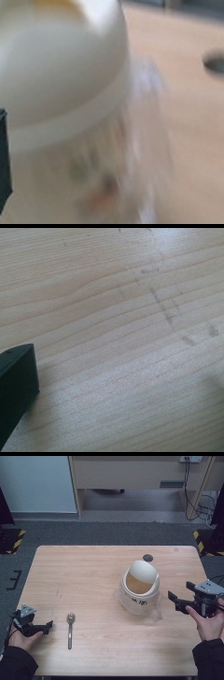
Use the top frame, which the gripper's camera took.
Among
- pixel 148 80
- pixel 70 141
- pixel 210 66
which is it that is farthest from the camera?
pixel 210 66

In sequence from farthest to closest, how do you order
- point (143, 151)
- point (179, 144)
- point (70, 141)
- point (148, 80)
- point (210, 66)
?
point (210, 66) > point (179, 144) > point (143, 151) > point (148, 80) > point (70, 141)

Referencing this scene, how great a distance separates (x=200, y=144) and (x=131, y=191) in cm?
11.6

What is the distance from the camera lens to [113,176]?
0.21 meters

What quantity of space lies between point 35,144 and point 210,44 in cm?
33.2

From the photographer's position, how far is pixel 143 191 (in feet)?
0.80

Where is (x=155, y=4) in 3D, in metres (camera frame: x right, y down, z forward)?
(0.187, -0.463, 1.611)

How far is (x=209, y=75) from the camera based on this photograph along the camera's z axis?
40.1cm

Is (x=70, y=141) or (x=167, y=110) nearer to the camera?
(x=70, y=141)

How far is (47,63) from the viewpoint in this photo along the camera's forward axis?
150 millimetres

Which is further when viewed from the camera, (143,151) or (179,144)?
(179,144)

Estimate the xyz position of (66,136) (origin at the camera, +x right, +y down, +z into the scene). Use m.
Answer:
(-0.020, 0.011, 0.171)

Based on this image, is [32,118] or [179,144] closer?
[32,118]

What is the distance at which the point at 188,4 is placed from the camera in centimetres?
165.7

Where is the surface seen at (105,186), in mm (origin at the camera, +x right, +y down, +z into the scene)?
(-4, 42, 211)

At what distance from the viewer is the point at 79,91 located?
16.3 cm

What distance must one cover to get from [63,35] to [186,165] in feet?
0.64

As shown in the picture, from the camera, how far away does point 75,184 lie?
193mm

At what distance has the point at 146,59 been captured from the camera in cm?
42.7

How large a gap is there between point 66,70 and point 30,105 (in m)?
0.02

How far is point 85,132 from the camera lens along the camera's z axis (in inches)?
6.96

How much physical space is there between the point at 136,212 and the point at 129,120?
0.231ft

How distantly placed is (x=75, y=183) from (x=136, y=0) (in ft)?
5.08
